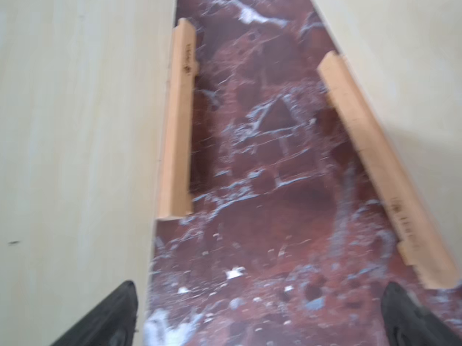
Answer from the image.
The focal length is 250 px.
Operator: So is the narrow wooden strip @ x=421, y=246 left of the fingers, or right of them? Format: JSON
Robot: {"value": "right"}
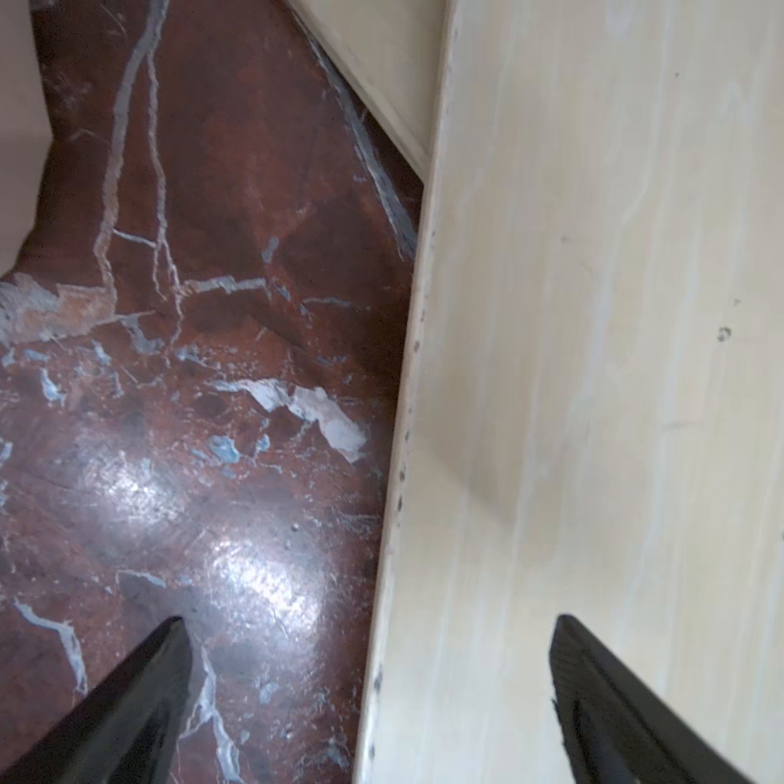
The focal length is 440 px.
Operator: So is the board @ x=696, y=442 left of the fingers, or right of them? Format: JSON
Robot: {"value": "right"}
